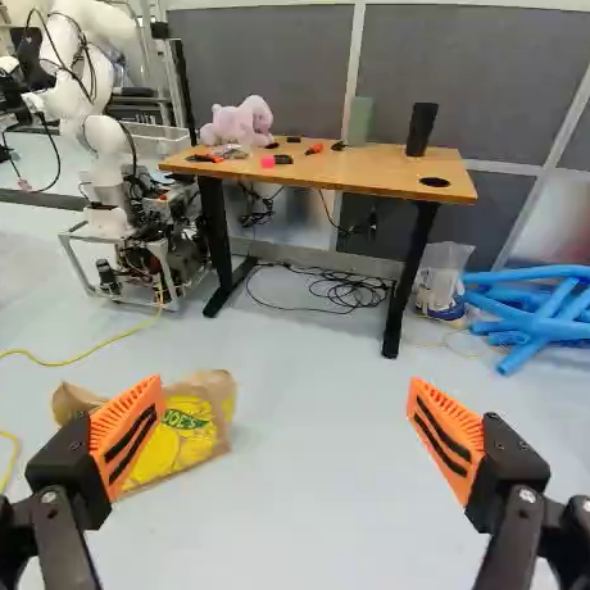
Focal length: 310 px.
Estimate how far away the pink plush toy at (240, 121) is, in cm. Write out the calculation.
Physical size ≈ 23.9 cm
Endpoints: (212, 121), (272, 121)
Size in the image = 272 - 212 = 60 px
Depth = focal length * physical size / size in the image = 310 * 23.9 / 60 = 123.5 cm
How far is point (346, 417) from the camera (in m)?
1.100
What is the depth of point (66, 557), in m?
0.087
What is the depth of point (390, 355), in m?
1.292
